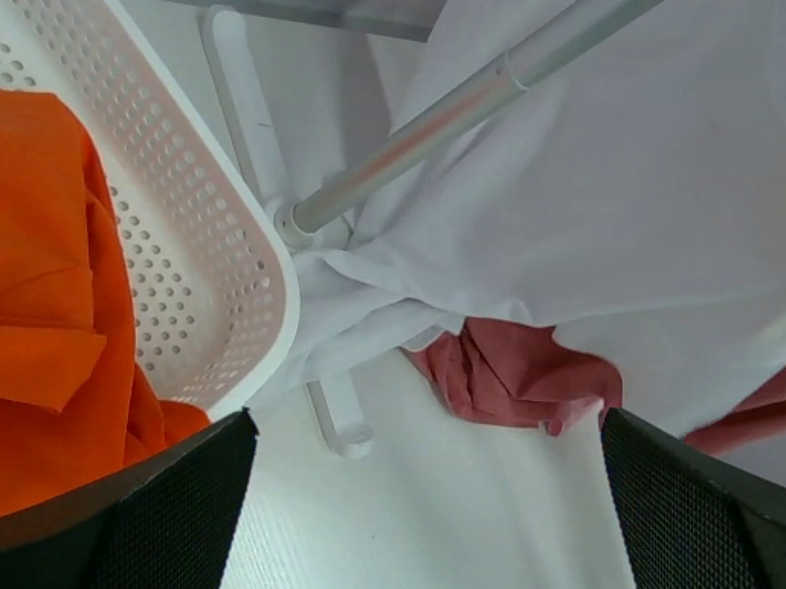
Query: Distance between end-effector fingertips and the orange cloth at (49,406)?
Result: The orange cloth is 8.4 inches away.
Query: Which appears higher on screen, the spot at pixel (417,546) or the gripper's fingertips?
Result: In the shot, the gripper's fingertips appear higher than the spot at pixel (417,546).
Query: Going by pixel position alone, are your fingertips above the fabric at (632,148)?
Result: No.
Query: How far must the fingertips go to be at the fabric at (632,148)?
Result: I'd put it at 11.5 inches.
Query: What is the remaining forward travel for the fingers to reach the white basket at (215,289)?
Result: That'd be 9.1 inches.
